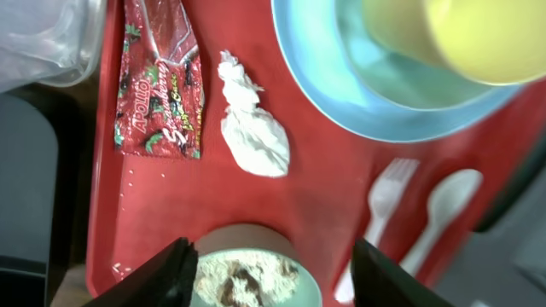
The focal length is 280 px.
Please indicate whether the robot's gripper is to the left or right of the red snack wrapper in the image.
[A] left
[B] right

B

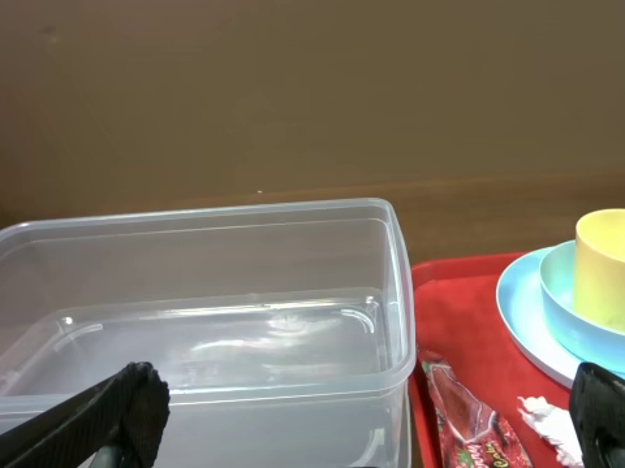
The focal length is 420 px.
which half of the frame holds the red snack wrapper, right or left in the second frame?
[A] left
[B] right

B

